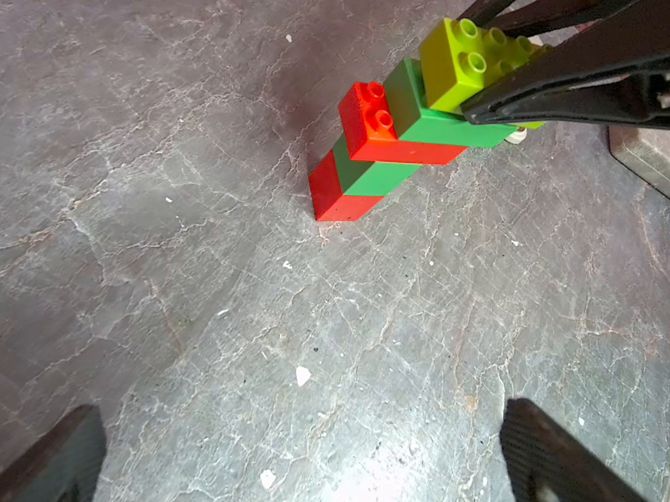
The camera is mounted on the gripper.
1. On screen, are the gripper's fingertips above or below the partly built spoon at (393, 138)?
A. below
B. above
A
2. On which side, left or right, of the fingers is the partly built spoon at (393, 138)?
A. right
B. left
A
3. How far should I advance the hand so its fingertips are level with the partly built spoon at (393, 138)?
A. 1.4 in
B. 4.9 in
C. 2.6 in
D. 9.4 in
B
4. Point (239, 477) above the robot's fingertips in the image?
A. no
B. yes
A
